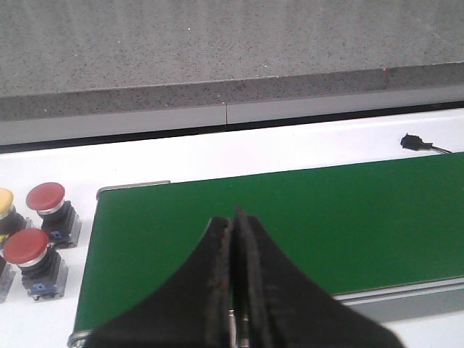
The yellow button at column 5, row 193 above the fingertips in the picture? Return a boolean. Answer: true
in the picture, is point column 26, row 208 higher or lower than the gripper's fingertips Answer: higher
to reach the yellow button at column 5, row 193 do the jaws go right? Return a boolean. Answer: false
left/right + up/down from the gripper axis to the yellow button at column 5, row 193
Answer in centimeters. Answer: left: 23.6 centimeters and down: 9.6 centimeters
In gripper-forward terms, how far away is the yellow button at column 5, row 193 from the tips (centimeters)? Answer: around 25.0 centimeters
